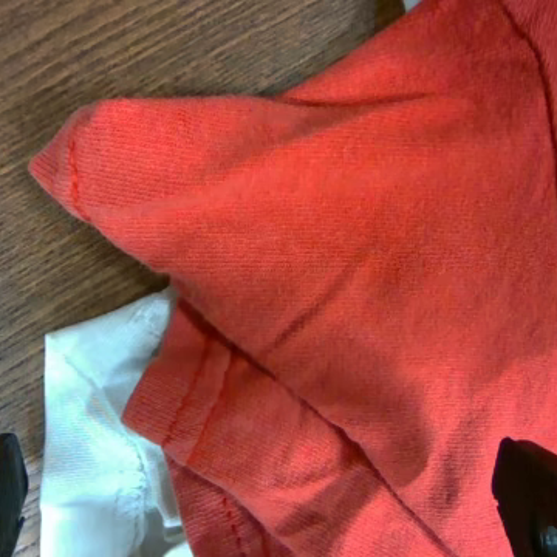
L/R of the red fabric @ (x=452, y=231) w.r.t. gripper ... Right.
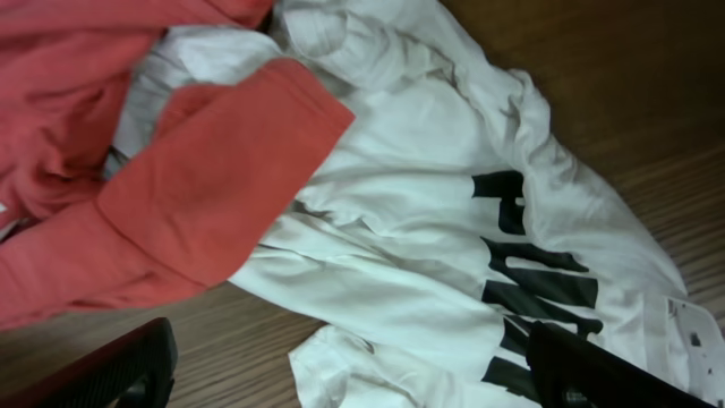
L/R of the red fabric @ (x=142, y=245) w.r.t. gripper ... Left.
